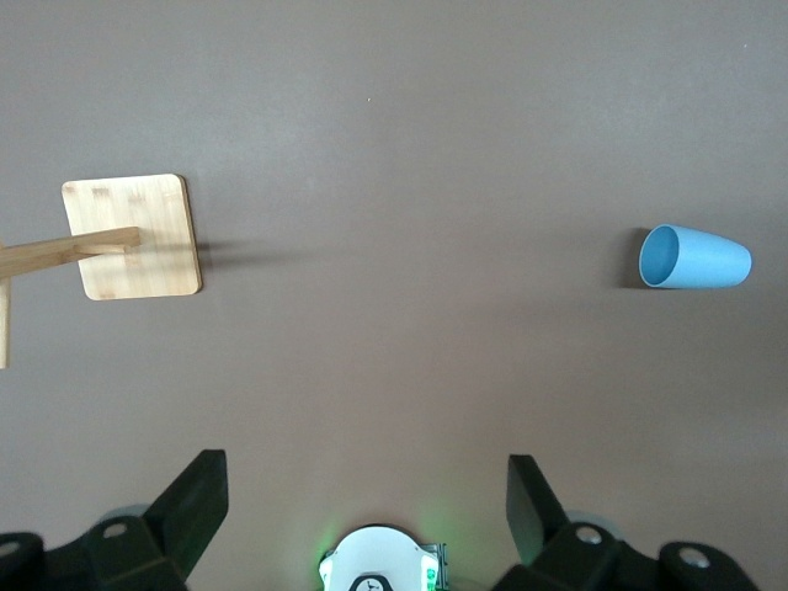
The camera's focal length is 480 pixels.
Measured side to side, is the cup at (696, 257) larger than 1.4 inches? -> yes
